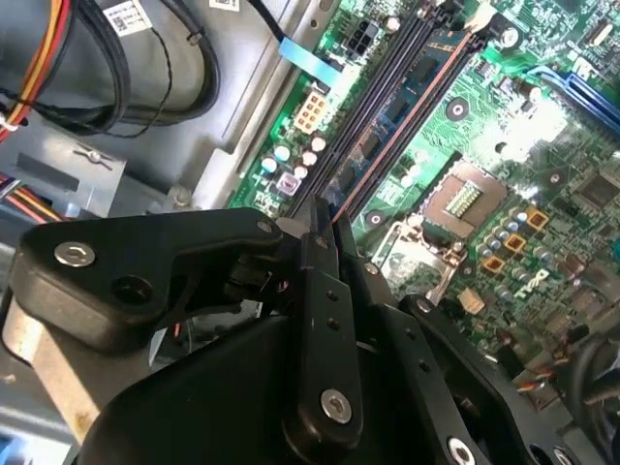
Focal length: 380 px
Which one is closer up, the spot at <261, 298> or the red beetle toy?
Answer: Not visible.
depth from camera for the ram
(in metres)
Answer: Approximately 0.199 m.
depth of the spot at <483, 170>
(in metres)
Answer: Approximately 0.218 m.
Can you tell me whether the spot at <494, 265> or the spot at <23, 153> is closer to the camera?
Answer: The spot at <23, 153>.
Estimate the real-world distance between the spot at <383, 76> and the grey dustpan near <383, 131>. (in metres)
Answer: No grey dustpan in this image.
